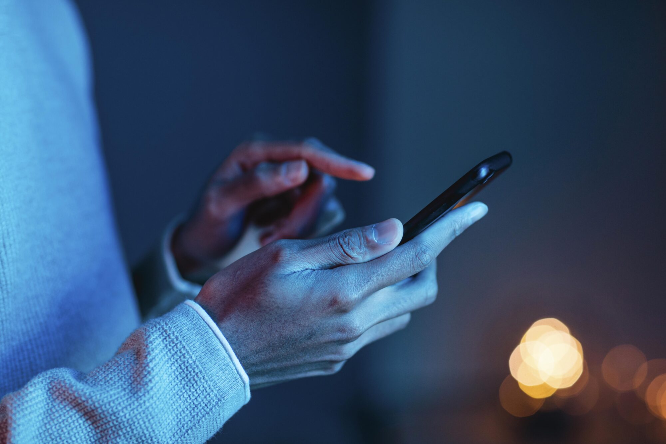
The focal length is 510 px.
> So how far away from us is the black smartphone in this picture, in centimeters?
31.7 centimeters
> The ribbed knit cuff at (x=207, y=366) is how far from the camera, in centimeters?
28.4 centimeters
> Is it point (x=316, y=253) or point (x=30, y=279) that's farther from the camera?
Point (x=30, y=279)
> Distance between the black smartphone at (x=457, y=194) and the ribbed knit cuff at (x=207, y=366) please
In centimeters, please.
17.8 centimeters
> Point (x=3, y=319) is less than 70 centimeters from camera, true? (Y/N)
Y
